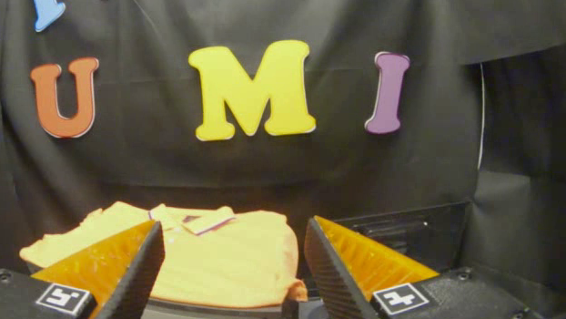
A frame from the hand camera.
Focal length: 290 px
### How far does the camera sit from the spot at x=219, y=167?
0.903 meters

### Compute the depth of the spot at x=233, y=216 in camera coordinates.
0.536 meters

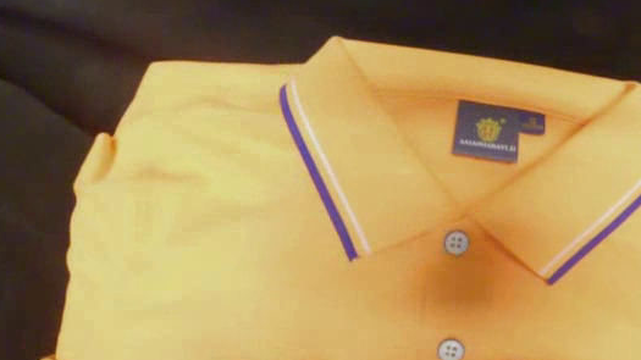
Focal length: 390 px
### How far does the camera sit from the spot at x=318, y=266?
0.143 meters

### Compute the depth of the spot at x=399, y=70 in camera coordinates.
0.166 meters

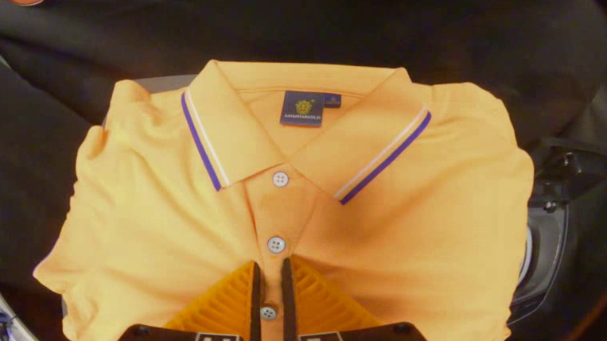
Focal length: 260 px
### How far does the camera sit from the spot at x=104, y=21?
0.353 meters

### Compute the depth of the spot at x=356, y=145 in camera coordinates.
0.144 meters

